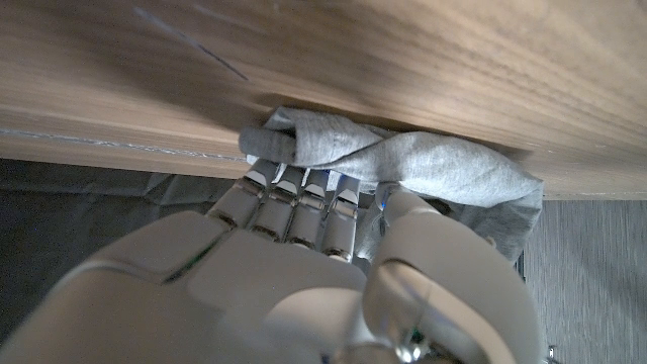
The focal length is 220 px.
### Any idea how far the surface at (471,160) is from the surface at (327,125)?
0.091 meters.

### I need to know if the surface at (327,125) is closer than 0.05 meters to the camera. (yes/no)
No.

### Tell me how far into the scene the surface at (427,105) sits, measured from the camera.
0.113 meters.

